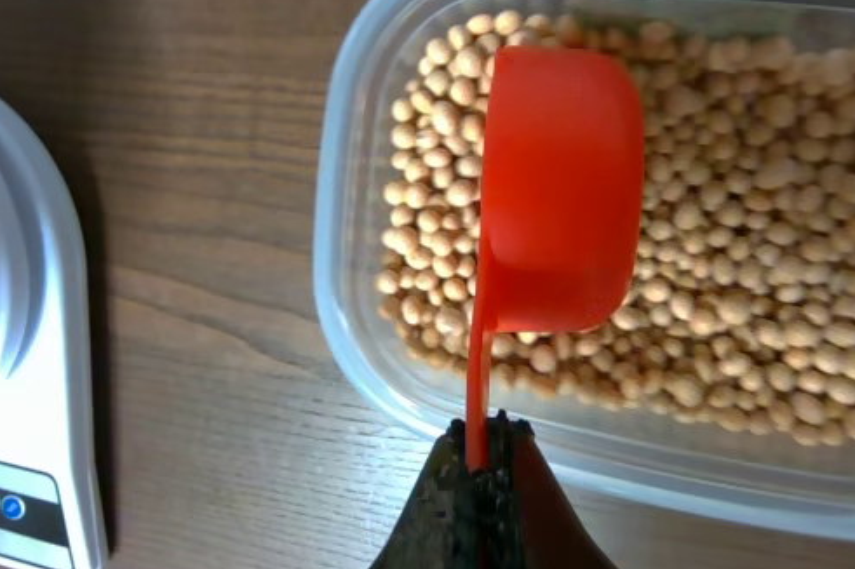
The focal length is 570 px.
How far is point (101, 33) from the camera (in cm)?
21.9
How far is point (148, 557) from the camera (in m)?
0.260
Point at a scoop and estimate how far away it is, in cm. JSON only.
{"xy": [566, 136], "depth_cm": 10.0}
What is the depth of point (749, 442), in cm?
13.6
